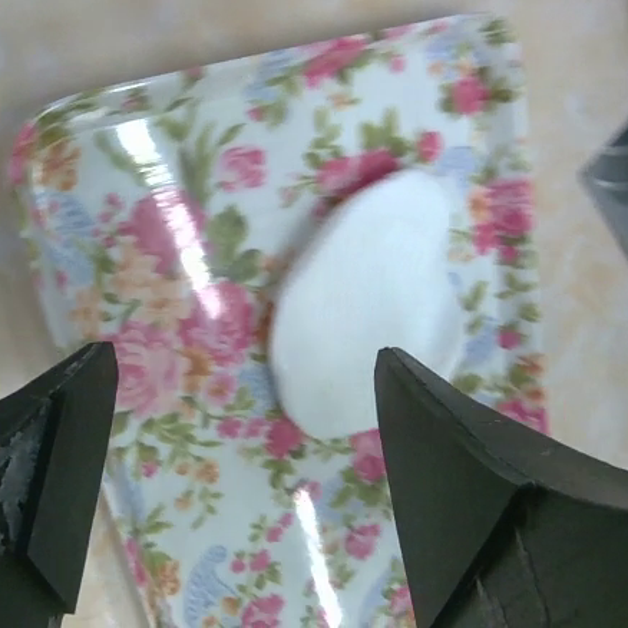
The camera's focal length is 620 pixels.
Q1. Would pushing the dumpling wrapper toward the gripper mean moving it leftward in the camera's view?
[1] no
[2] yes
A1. 2

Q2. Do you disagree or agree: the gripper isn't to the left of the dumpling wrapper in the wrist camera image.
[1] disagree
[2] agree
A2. 1

